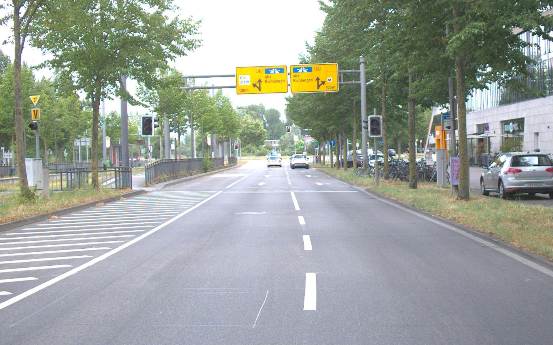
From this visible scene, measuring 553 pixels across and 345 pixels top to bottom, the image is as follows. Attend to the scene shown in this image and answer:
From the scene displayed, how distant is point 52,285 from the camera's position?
447 inches

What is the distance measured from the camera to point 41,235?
1878 centimetres

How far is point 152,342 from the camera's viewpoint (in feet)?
26.2

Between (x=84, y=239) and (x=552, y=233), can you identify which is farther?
(x=84, y=239)

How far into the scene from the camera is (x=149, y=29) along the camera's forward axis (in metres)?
35.8

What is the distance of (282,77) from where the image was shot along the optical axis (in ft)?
202

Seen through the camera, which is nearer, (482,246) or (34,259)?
(34,259)

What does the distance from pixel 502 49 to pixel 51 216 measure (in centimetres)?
1218

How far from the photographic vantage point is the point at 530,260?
13.9 meters

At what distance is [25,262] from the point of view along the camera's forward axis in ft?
45.7

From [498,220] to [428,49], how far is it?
1082cm

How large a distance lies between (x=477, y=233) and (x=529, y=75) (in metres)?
9.02

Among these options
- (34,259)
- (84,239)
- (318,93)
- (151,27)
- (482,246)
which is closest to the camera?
(34,259)

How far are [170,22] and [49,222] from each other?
14.2 meters

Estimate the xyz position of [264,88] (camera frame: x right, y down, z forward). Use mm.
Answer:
(-651, -4979, 61539)

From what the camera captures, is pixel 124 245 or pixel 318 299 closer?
pixel 318 299

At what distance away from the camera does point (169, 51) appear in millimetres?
35255

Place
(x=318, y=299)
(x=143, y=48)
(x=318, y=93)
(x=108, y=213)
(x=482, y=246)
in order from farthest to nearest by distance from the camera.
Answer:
1. (x=318, y=93)
2. (x=143, y=48)
3. (x=108, y=213)
4. (x=482, y=246)
5. (x=318, y=299)

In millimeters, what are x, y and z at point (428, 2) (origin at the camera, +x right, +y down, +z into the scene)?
(4207, -4551, 27068)

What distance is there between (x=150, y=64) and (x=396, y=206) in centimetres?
1147

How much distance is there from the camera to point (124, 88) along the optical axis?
35162 millimetres

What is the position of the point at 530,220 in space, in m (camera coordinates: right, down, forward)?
(5.09, 1.02, 19.61)

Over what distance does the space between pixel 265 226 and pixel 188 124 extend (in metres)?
46.5
